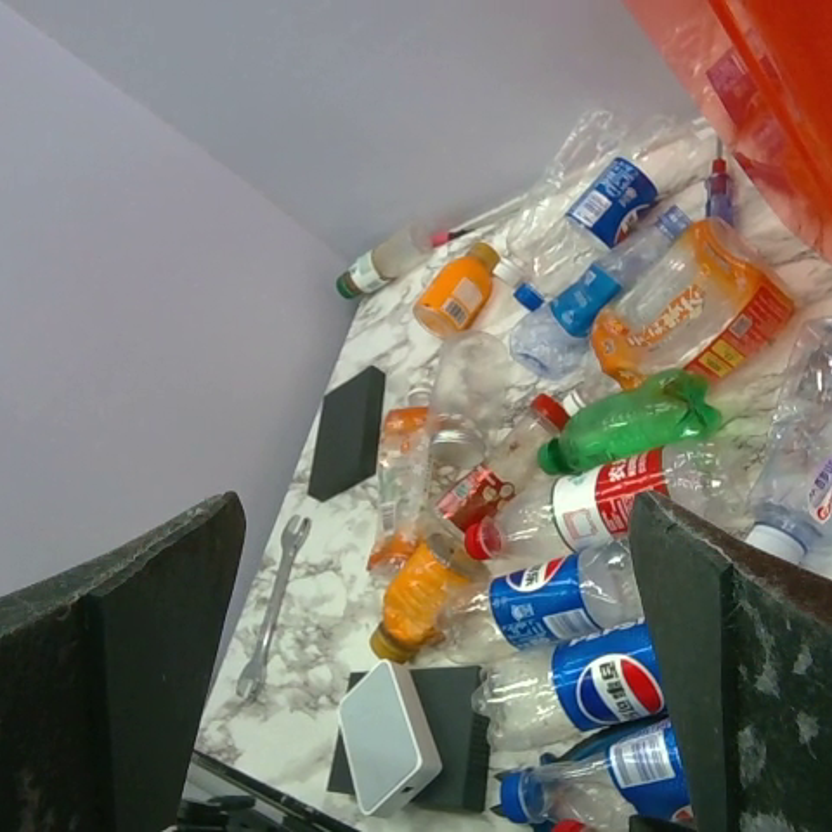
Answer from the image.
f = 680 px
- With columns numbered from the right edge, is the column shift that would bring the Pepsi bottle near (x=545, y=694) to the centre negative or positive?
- positive
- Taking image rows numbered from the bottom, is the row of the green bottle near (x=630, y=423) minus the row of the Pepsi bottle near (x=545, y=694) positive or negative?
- positive
